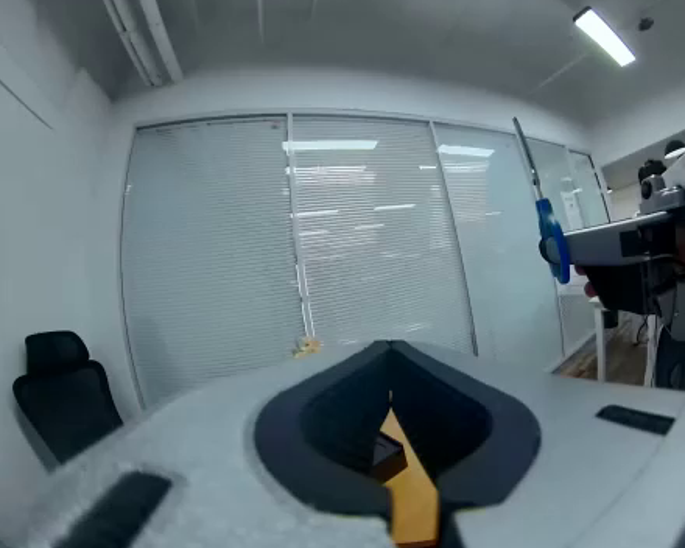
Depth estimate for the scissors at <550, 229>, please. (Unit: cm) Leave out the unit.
14.4
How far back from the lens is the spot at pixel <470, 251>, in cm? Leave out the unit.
157.7
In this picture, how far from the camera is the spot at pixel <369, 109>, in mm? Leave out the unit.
1473
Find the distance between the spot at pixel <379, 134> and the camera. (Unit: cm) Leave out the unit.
148.5
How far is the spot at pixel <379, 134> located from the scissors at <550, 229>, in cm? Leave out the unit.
165.8
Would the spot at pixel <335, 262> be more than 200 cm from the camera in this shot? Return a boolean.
False
